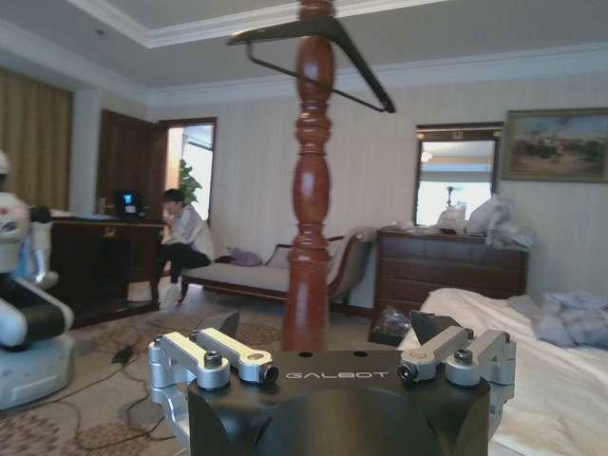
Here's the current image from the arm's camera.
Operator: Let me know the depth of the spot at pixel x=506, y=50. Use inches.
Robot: 124.4 in.
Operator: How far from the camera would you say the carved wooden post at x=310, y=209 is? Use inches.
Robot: 28.4 in.
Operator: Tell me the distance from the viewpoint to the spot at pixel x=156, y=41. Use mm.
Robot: 3484 mm.
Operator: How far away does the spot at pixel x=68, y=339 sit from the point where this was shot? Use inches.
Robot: 71.7 in.
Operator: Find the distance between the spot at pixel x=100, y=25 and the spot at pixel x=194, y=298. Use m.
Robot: 2.607 m.
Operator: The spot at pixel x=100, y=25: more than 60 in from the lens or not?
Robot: Yep.
